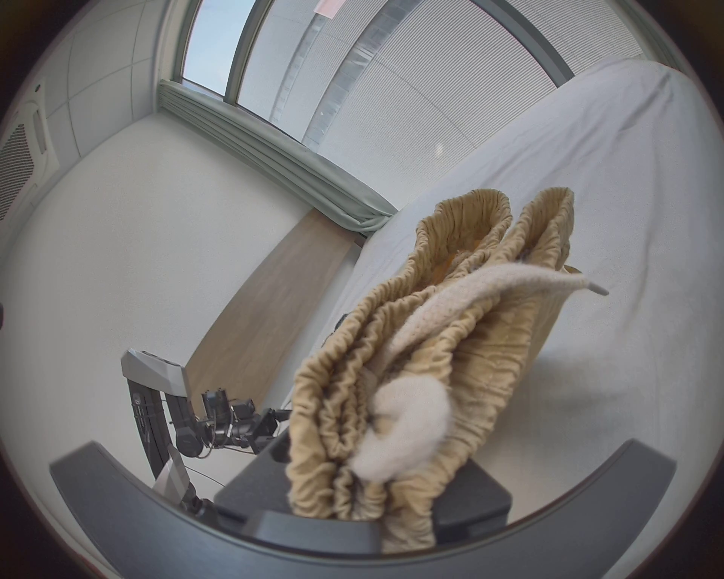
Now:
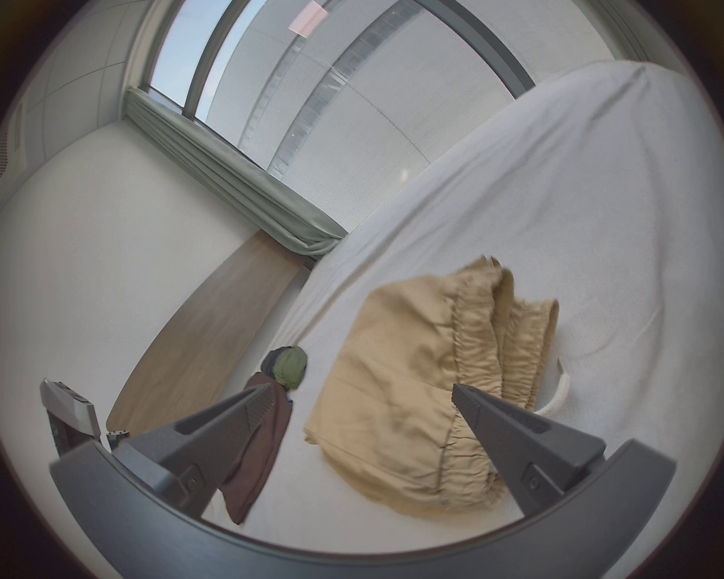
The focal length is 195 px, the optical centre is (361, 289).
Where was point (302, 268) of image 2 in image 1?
[353, 244]
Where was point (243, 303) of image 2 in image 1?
[304, 276]
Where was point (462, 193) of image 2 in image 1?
[518, 181]
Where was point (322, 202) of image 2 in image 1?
[373, 181]
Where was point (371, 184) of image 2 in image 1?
[421, 164]
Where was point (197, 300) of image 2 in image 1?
[261, 273]
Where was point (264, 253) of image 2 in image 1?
[319, 230]
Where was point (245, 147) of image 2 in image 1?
[293, 130]
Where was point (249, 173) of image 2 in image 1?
[301, 155]
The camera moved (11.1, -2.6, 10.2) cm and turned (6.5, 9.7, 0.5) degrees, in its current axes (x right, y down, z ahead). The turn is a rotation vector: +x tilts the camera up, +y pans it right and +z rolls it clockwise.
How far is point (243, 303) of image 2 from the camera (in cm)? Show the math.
Match in image 1: (304, 276)
Lens distortion: too large to triangulate
Depth by eye: about 95.5 cm
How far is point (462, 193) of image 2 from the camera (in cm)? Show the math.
Match in image 1: (518, 181)
Lens distortion: too large to triangulate
Depth by eye: about 35.6 cm
